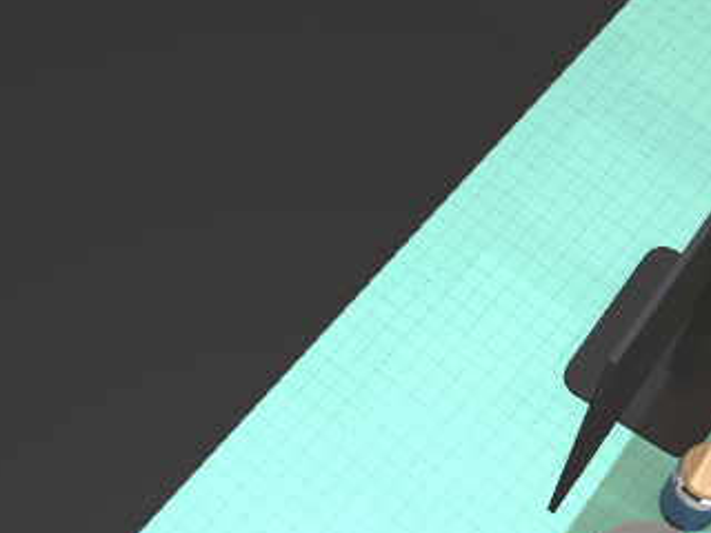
Relative to the camera, the spot at pixel column 238, row 56 sits at a depth of 280 centimetres.
Ranking the spot at pixel column 423, row 49 and the spot at pixel column 692, row 494 by depth, the farther comes out as the spot at pixel column 423, row 49.
The camera sees the spot at pixel column 396, row 427 at a depth of 153 centimetres.
The spot at pixel column 34, row 61 has a depth from the camera of 279 centimetres.
The range from the camera to the spot at pixel column 134, row 21 is 284 centimetres.
